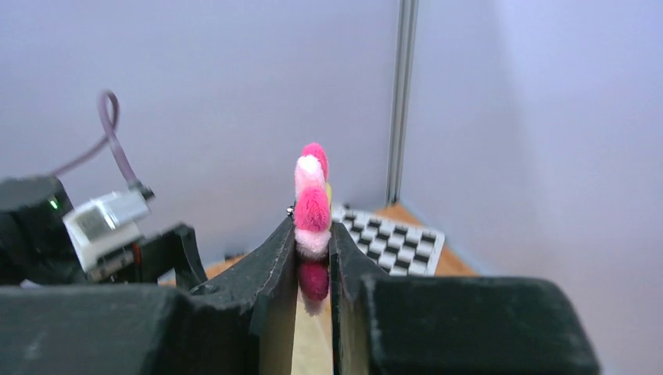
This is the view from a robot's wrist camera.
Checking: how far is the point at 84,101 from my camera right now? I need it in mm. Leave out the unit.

596

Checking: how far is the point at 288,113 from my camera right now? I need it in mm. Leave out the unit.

779

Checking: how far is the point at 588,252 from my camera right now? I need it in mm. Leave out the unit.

552

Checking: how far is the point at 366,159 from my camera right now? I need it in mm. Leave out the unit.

951

